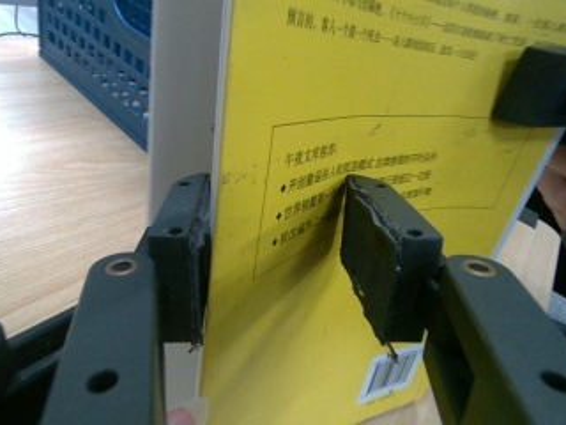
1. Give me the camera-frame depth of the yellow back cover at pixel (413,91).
10.9 centimetres from the camera.
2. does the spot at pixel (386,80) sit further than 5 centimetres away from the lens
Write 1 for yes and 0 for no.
1
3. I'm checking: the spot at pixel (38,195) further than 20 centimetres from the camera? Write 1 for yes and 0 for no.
1
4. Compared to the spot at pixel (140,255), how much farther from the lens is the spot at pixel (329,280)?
Approximately 5.0 centimetres.
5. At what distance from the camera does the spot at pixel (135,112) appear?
32.3 centimetres.
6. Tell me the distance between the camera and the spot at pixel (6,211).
About 22.5 centimetres.
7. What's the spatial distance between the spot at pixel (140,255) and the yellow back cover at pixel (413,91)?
They're about 8.4 centimetres apart.
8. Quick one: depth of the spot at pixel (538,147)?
The depth is 16.9 centimetres.
